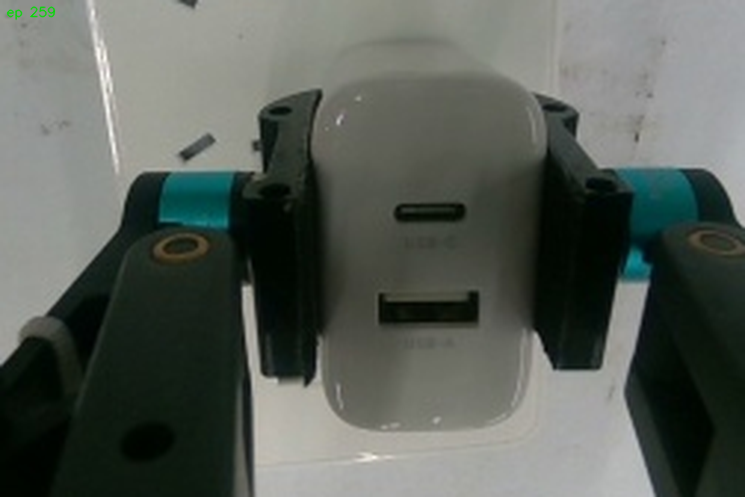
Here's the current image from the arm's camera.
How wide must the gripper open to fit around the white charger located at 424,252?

about 31mm

